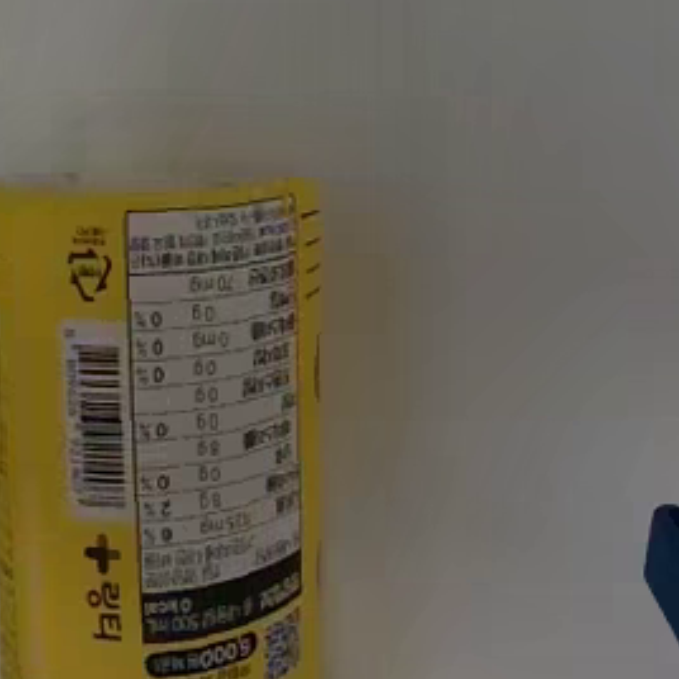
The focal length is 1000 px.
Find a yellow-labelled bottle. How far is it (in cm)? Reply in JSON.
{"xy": [150, 419], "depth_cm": 15.9}
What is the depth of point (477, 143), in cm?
19.1
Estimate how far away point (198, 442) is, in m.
0.16
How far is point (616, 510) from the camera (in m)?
0.19
